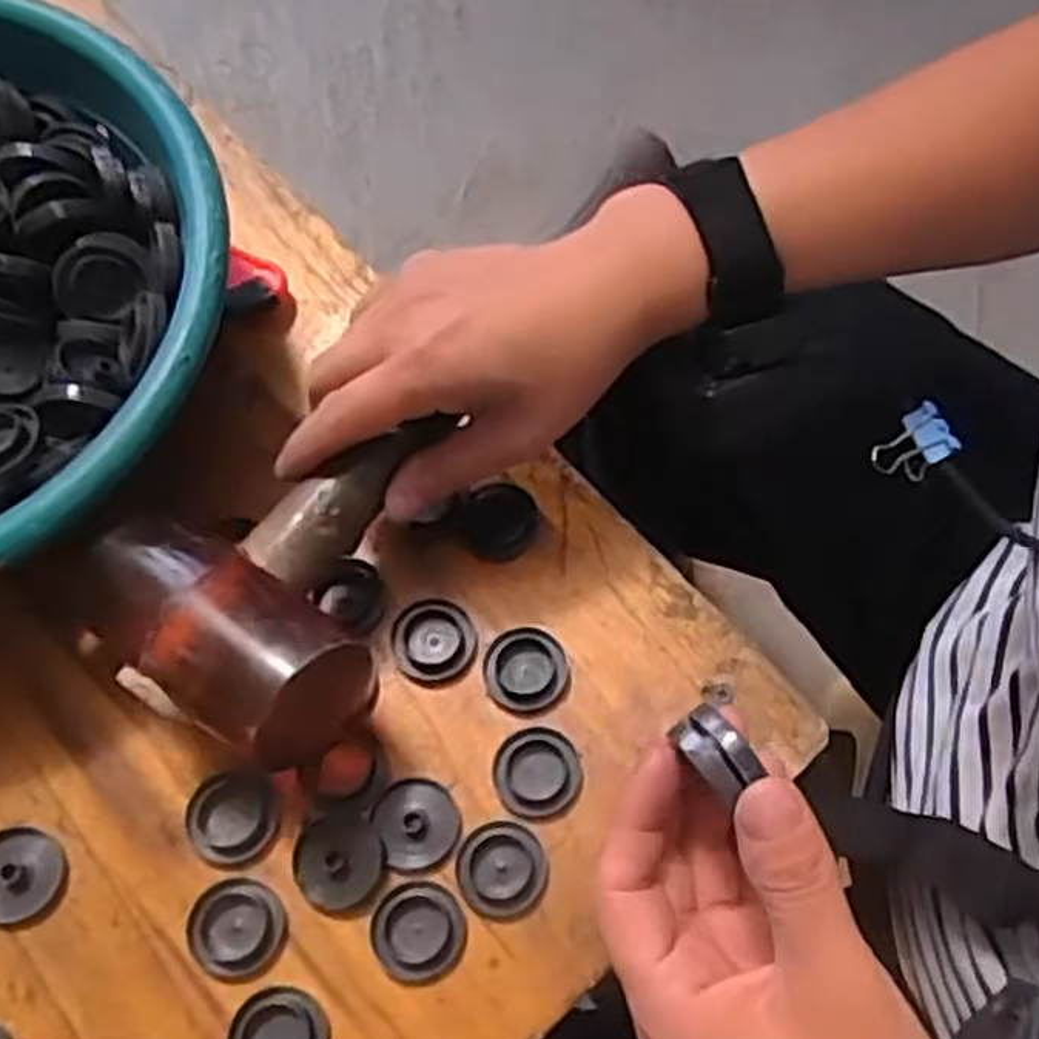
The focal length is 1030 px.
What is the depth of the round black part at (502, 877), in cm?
37.9
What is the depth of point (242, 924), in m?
0.37
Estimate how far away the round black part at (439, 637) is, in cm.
40.6
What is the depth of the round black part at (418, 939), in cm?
37.1
